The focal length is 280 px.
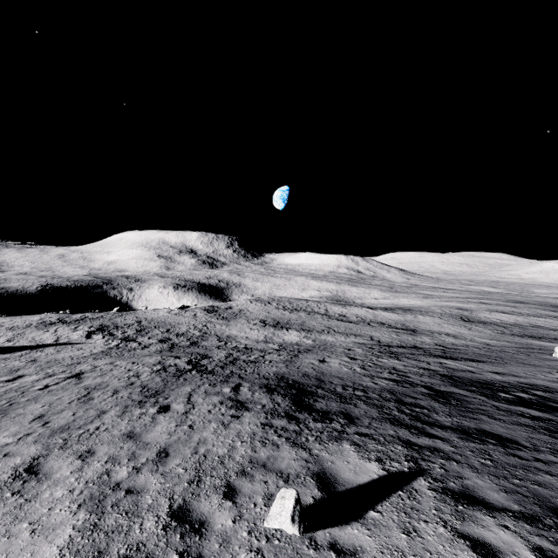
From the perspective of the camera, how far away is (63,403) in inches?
431

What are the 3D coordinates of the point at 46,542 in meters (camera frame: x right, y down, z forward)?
(-3.63, 4.12, 4.36)

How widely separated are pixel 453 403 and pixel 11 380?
21.2m

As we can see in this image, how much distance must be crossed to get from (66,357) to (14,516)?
21098mm

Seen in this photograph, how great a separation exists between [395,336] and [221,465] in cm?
3572

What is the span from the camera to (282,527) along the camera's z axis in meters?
4.24

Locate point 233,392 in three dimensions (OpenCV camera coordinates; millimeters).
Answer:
(-1993, 4954, 12148)

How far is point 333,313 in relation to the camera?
58312mm

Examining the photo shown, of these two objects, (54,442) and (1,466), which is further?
(54,442)

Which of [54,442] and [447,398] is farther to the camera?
[447,398]

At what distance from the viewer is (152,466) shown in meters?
6.46

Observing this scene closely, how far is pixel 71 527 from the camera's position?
466 cm

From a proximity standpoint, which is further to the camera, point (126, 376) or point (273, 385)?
point (126, 376)

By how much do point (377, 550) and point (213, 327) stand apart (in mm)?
37464

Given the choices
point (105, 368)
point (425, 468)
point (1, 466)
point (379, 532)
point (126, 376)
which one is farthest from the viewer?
point (105, 368)

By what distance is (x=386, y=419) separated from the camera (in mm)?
9289

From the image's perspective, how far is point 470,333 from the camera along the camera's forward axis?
43.2 metres

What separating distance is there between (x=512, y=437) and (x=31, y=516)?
11519 mm

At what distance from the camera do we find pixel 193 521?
4.79 m

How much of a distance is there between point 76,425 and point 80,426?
10.9 inches

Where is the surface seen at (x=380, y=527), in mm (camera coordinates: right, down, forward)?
(1650, 4043, 4531)

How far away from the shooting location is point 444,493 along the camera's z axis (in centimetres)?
531

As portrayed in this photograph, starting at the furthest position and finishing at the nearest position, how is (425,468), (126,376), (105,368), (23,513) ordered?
(105,368) > (126,376) > (425,468) > (23,513)
